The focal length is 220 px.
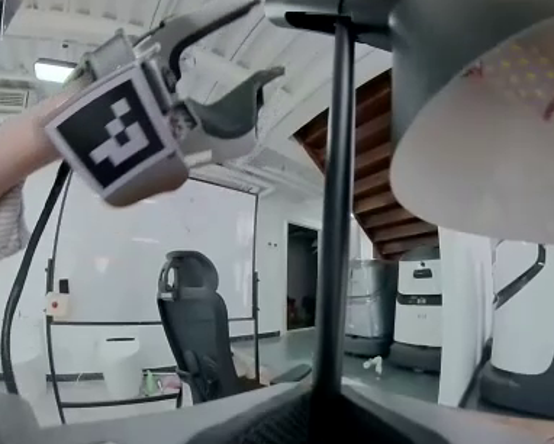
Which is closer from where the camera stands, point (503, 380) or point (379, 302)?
point (503, 380)

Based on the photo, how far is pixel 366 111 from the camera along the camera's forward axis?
6.301 ft

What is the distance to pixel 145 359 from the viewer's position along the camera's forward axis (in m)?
2.009

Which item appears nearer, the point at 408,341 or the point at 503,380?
the point at 503,380

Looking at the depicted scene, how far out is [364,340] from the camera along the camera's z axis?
1.798 metres

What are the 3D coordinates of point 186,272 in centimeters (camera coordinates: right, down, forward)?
(-34.4, 17.4, 80.4)

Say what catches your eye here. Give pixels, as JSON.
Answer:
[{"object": "thin lamp pole", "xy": [332, 225]}]

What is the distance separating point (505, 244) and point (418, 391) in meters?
1.079

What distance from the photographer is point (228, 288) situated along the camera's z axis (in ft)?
4.564

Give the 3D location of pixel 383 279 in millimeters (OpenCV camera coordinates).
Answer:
(1105, 569, 2036)

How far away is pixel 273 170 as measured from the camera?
9.955ft

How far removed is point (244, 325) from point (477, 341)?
283.6cm

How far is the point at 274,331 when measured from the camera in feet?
10.790

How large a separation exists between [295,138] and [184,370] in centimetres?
232.9

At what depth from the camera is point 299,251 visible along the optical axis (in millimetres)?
4101

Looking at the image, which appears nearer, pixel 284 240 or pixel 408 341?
pixel 408 341

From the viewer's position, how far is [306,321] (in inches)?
148.05

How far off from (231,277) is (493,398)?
1.781 meters
